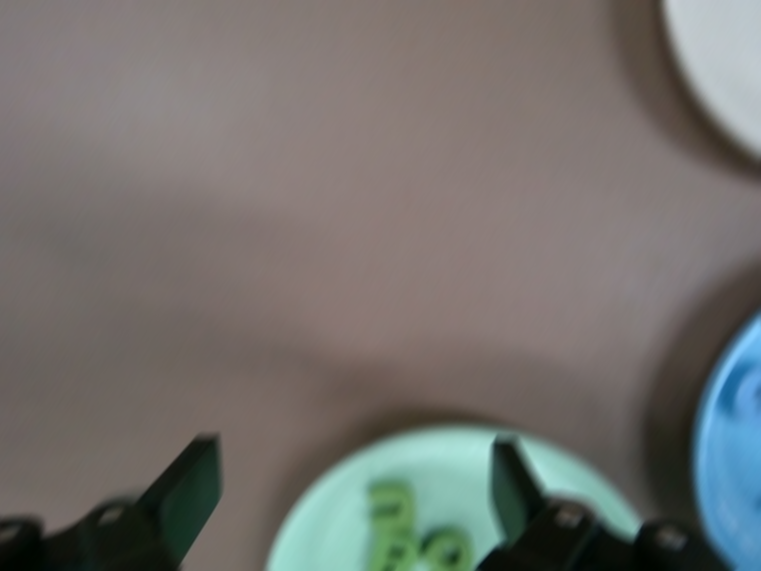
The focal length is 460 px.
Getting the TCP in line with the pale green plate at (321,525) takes 0.022 m to the left and 0.066 m down.
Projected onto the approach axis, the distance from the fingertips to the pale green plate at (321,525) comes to 0.069 m.
